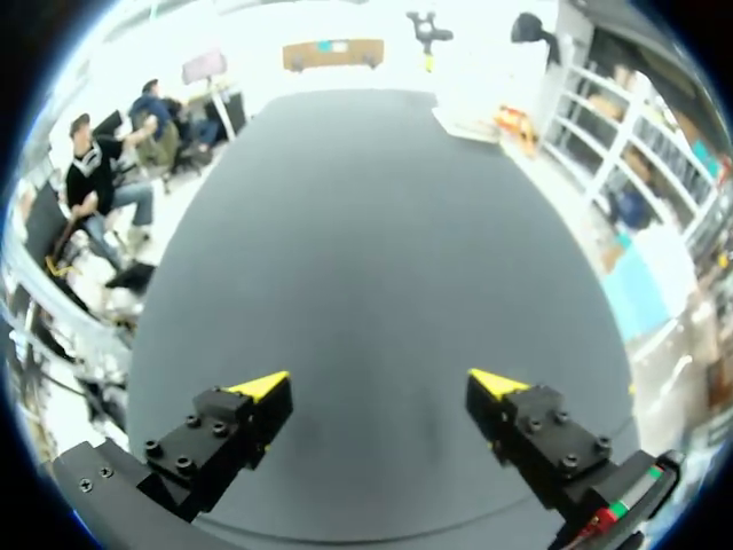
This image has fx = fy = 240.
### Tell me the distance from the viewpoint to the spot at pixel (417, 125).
Estimated at 510 mm.

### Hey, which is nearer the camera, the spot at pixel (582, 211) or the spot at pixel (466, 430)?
The spot at pixel (466, 430) is closer.

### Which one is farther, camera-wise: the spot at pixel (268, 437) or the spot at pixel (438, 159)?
It would be the spot at pixel (438, 159).

